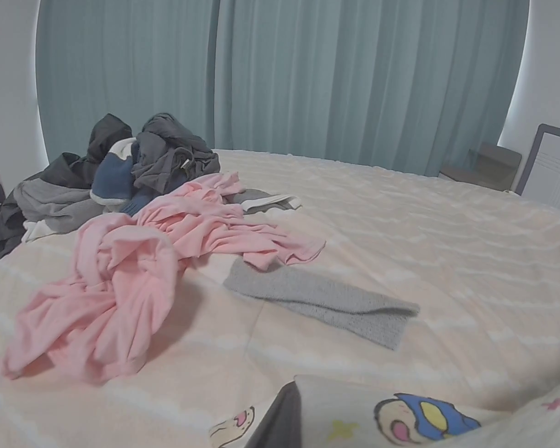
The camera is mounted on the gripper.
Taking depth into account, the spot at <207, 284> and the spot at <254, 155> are 78 cm apart.
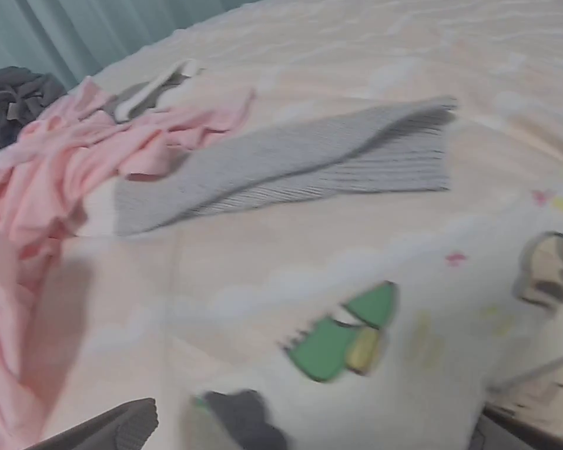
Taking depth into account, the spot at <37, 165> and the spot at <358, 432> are 28 cm apart.
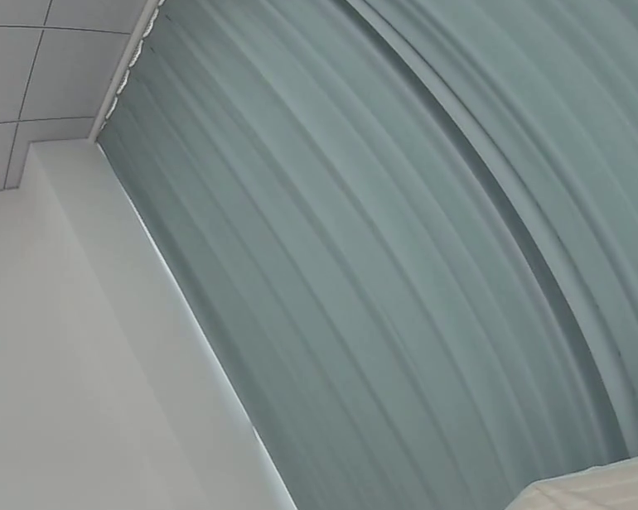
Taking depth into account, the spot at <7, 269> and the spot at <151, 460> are 141 cm apart.
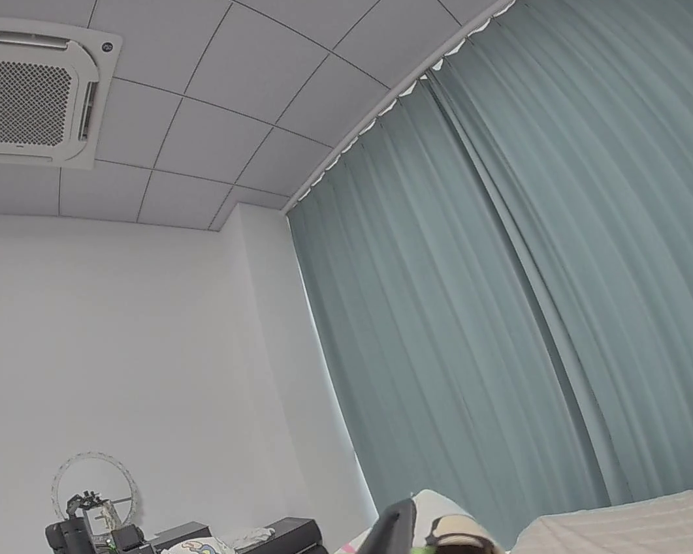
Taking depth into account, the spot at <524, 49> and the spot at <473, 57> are 31 cm apart.
